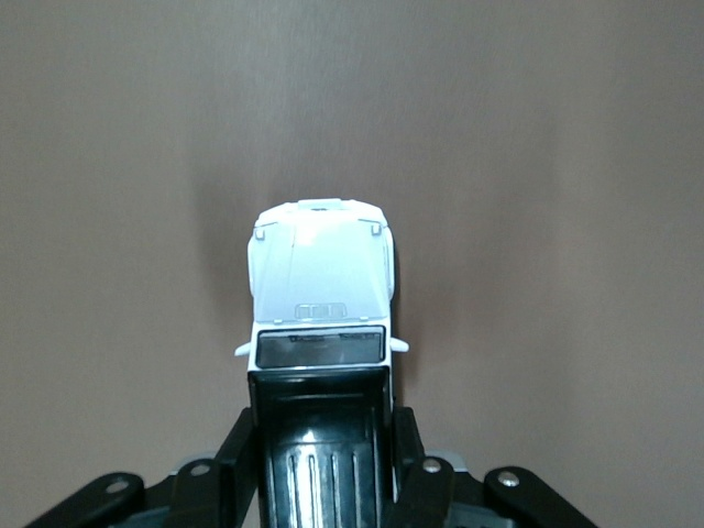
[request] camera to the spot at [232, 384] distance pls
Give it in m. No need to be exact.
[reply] 0.18 m.
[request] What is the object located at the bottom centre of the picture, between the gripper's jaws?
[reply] A toy pickup truck
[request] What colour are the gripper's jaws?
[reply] The gripper's jaws are black.
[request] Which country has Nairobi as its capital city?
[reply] Kenya
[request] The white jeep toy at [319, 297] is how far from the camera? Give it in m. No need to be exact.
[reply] 0.15 m.
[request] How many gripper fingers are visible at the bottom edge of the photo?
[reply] Two gripper fingers
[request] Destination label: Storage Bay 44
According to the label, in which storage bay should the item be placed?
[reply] Storage Bay 44
